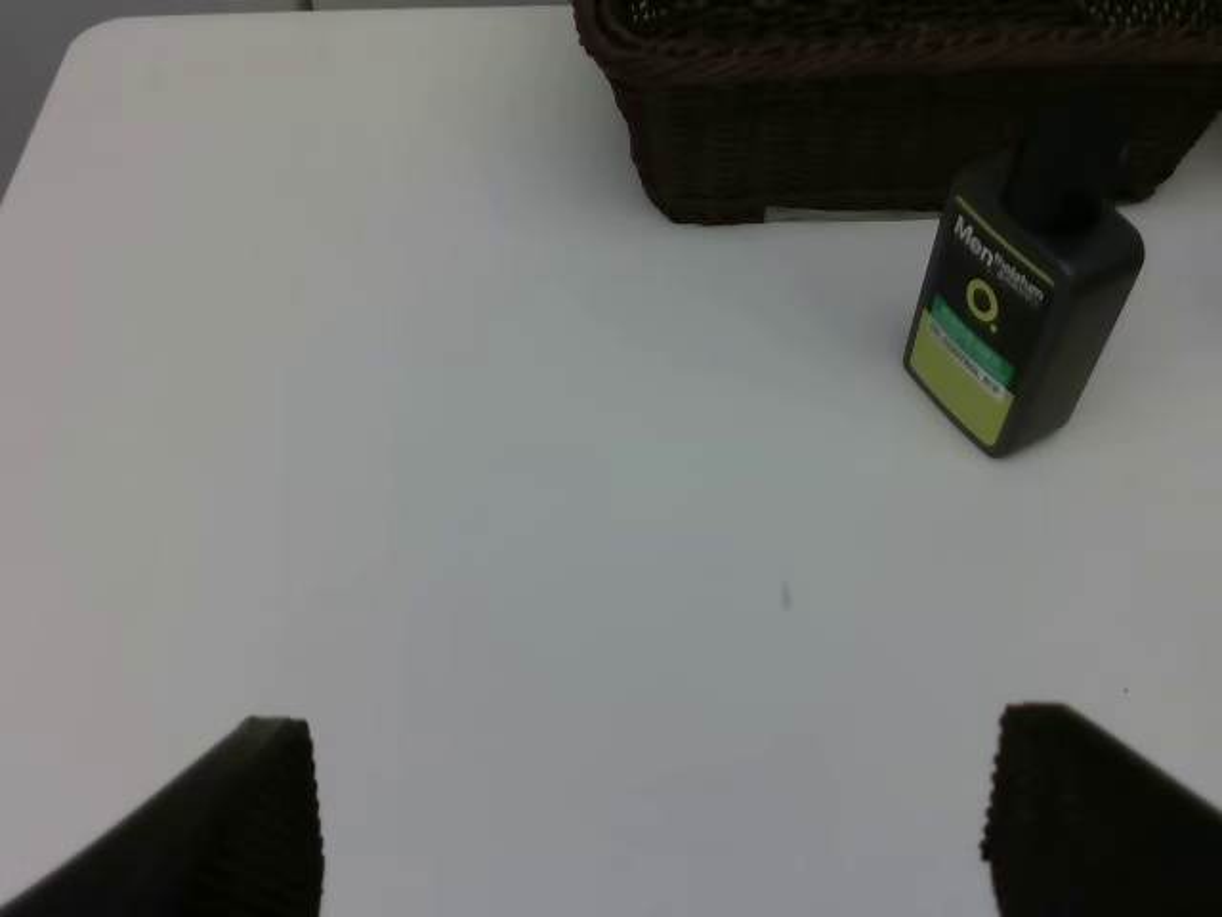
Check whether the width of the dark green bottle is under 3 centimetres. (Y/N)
N.
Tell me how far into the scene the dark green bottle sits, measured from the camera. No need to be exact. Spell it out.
Thirty-eight centimetres.
